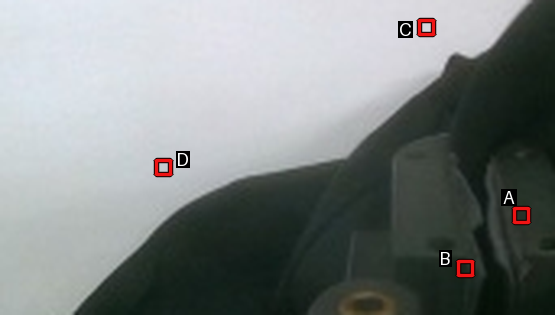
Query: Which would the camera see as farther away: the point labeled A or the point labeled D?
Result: The point labeled D
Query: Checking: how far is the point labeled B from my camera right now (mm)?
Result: 80 millimetres
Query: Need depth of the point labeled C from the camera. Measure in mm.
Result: 301 millimetres
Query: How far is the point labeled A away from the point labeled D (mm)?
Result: 152 millimetres
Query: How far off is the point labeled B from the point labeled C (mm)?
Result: 236 millimetres
